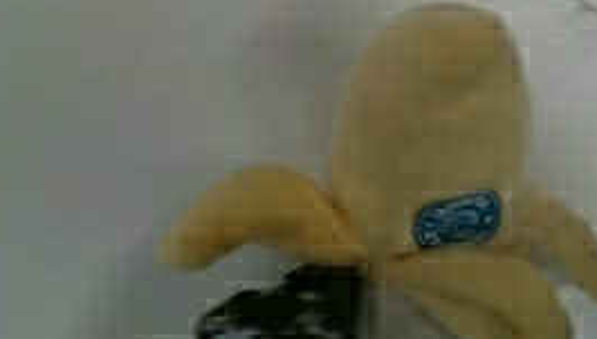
Need depth of the banana at 427,144 from the camera. Write 'N/A' for anything that's not in the picture. Answer: About 15.7 cm.
Work out how far the point at 483,272 is from the point at 216,266. Answer: Just about 6.3 cm.
From this vantage point, how far off is the point at 434,43? Answer: Depth: 15.5 cm.
